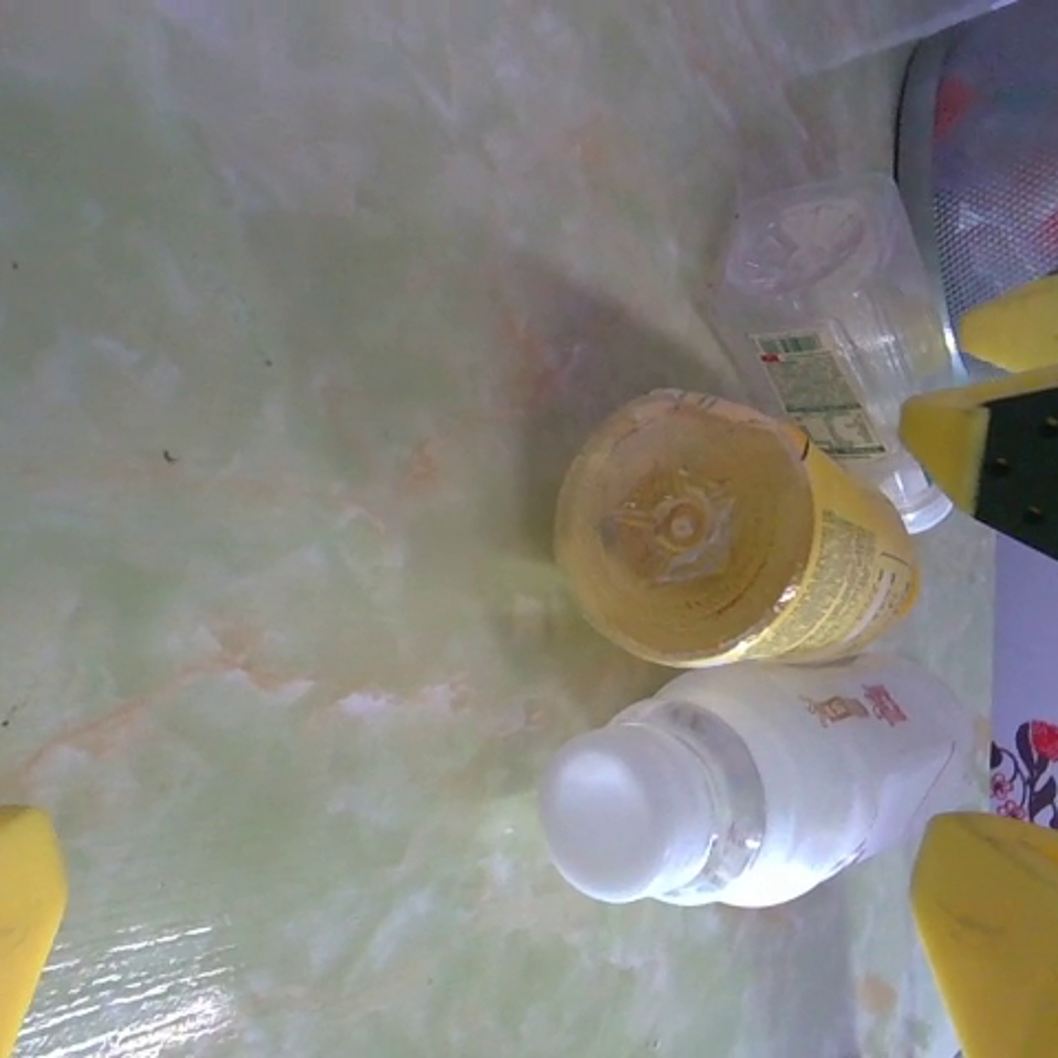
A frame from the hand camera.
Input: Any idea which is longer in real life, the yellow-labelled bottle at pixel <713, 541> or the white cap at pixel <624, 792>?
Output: The yellow-labelled bottle.
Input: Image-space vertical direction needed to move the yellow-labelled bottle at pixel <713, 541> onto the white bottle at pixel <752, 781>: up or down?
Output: Down.
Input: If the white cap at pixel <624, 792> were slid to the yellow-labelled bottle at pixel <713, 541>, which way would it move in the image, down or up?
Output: Up.
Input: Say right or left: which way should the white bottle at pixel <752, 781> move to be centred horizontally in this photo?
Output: Left.
